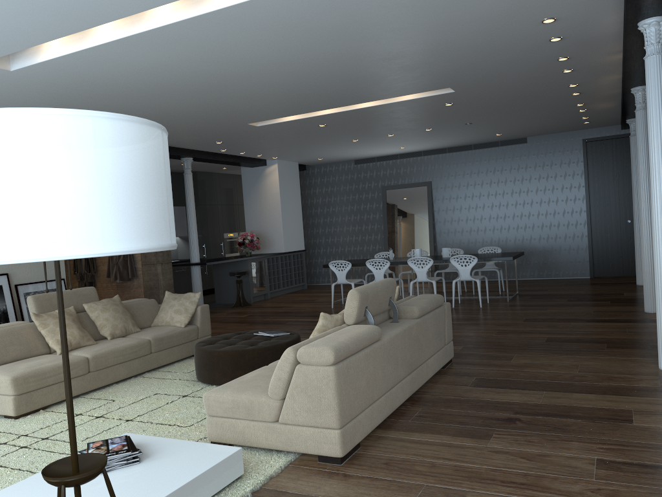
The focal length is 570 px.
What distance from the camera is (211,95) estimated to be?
21.4 feet

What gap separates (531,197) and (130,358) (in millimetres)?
9127

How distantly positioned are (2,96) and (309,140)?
5.38 m

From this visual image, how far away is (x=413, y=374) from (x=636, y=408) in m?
1.56

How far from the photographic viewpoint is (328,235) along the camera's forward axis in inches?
562

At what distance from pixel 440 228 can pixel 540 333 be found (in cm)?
653

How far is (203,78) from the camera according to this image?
5.82m

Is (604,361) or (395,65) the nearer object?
(604,361)

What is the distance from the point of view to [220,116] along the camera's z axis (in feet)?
25.4

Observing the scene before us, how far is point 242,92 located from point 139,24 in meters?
2.13

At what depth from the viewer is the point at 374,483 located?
3.10m

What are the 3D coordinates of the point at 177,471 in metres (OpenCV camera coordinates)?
(-0.80, 1.16, 2.98)

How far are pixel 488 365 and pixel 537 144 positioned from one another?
7.87 meters

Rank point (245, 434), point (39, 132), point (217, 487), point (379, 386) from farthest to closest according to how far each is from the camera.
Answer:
1. point (379, 386)
2. point (245, 434)
3. point (217, 487)
4. point (39, 132)

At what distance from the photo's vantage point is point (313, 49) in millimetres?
5139

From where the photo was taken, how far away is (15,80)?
5411mm

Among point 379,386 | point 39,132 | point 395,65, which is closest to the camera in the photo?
point 39,132

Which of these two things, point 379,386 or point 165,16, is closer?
point 379,386

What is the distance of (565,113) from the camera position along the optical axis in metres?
9.49

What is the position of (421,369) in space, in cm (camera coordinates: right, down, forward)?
(74, 98, 468)

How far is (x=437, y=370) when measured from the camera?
5.08 meters

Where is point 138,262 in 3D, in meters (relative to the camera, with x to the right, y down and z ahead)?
(-3.23, 0.23, 9.64)

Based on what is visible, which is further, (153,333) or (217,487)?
(153,333)
